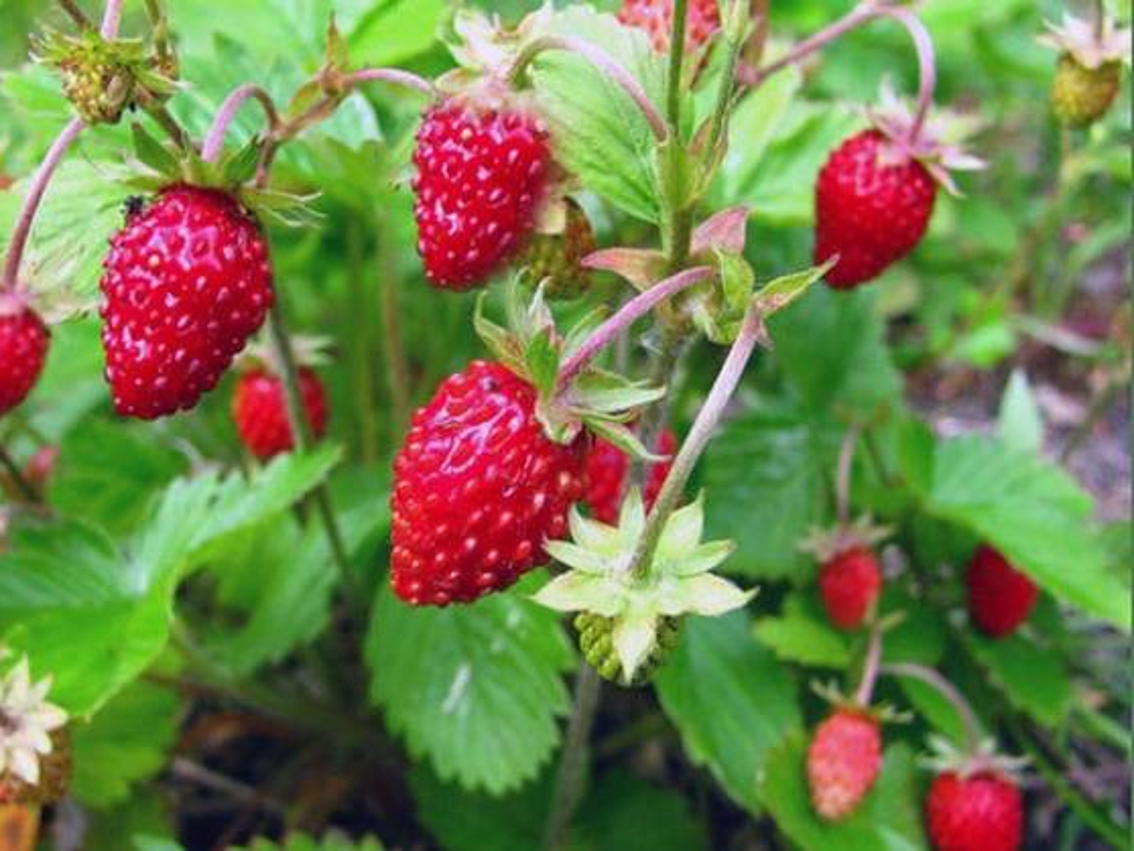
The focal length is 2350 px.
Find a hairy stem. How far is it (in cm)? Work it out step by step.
Pixel: (698, 439)
Edge pixels: (631, 573), (759, 313)
Size in the image = √((759 − 631)² + (573 − 313)²) = 290 px
Real size ≈ 1.7 cm
Depth = focal length × real size ÷ size in the image = 2350 × 1.7 ÷ 290 = 13.8 cm
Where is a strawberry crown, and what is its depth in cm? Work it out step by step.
Pixel: (647, 585)
Edge pixels: (535, 596), (754, 592)
Size in the image = √((754 − 535)² + (596 − 592)²) = 219 px
Real size ≈ 1.4 cm
Depth = focal length × real size ÷ size in the image = 2350 × 1.4 ÷ 219 = 15.0 cm
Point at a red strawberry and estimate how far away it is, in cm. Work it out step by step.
Pixel: (478, 488)
Edge pixels: (437, 604), (515, 376)
Size in the image = √((515 − 437)² + (604 − 376)²) = 241 px
Real size ≈ 1.5 cm
Depth = focal length × real size ÷ size in the image = 2350 × 1.5 ÷ 241 = 14.6 cm
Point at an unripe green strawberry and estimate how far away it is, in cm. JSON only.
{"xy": [606, 652], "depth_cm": 14.6}
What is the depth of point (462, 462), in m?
0.15
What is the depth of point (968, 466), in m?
0.22
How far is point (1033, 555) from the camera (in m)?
0.20
